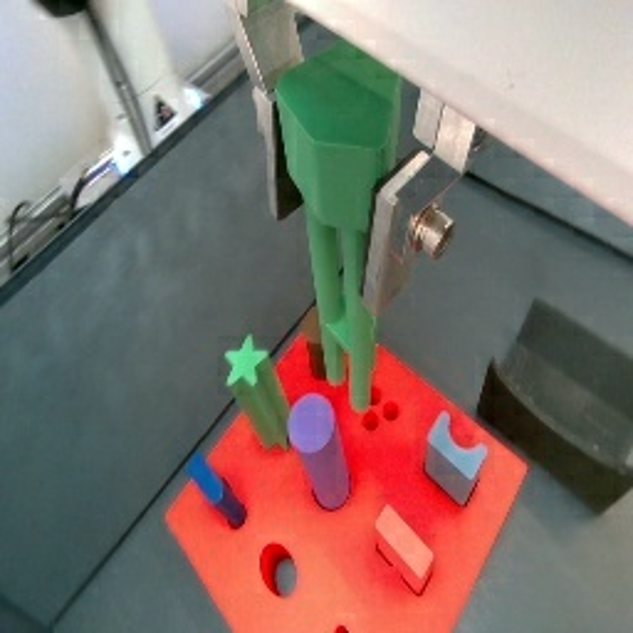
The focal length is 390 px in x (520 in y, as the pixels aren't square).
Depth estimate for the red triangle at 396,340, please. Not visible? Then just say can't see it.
can't see it
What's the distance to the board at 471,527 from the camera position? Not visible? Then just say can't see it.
0.308 metres.
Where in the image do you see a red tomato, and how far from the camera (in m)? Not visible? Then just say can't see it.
can't see it
